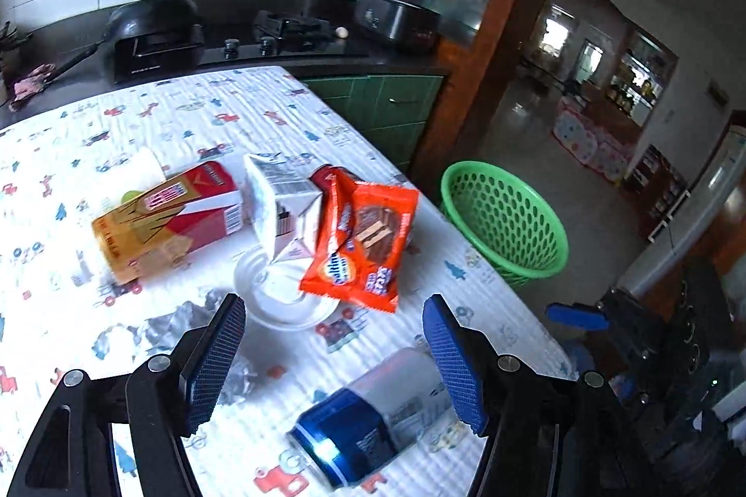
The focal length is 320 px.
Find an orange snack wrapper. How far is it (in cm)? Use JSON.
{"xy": [367, 220], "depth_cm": 27.4}
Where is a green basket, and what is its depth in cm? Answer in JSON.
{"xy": [508, 222], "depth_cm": 61.2}
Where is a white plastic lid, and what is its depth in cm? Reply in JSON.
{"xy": [269, 293], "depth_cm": 27.9}
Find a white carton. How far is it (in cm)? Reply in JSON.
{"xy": [284, 202], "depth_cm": 24.6}
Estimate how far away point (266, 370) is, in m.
0.23
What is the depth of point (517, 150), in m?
2.58
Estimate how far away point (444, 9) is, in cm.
108.1
